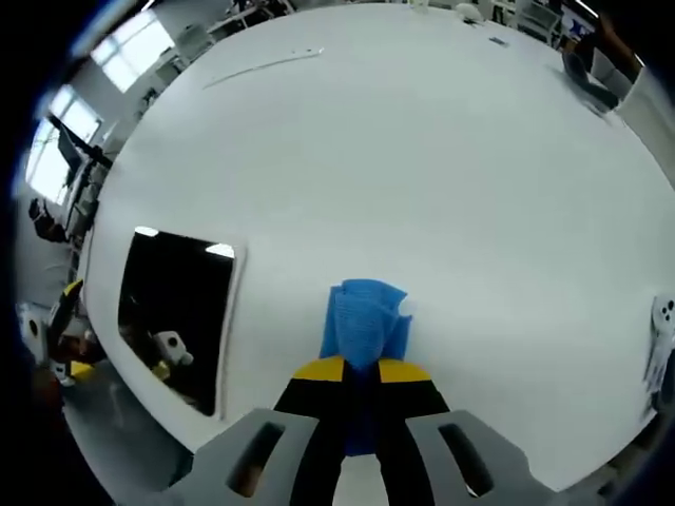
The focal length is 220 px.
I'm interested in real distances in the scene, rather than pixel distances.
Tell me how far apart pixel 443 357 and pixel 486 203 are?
12.3 cm

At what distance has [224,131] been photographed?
0.734ft

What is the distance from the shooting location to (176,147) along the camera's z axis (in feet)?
0.80

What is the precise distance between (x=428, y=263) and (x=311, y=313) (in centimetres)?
8.8

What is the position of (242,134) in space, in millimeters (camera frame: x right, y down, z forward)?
(-132, -148, 213)

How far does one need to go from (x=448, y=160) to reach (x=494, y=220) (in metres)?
0.06

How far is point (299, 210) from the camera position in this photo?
172 mm

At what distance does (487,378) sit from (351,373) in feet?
0.35

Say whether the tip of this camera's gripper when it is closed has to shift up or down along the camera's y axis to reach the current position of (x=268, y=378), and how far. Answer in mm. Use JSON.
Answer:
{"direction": "down", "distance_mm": 36}

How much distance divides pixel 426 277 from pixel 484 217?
0.07 meters

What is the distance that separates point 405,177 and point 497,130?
13.2 cm

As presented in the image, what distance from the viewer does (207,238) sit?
179mm

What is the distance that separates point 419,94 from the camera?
0.19 m

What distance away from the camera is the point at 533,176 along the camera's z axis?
6.01 inches

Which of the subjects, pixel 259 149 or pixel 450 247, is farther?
pixel 259 149

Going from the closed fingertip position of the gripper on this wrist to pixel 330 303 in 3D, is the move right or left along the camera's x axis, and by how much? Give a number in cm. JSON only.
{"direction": "left", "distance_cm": 2.4}

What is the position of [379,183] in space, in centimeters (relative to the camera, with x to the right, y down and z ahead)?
(2.1, -5.9, 16.9)

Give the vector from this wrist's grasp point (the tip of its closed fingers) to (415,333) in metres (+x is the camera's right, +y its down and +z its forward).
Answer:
(0.030, -0.005, 0.010)

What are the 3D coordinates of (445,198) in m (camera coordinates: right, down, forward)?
(0.073, -0.046, 0.158)

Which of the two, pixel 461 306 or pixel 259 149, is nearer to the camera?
pixel 461 306

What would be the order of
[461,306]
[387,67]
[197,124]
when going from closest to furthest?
[461,306] → [387,67] → [197,124]

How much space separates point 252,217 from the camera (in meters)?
0.18

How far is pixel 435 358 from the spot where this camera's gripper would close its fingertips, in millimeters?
46

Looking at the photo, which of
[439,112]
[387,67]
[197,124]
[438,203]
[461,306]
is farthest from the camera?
[197,124]

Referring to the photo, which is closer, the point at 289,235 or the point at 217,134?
the point at 289,235

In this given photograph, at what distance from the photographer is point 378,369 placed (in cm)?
9.5

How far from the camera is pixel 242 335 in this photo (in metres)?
0.15
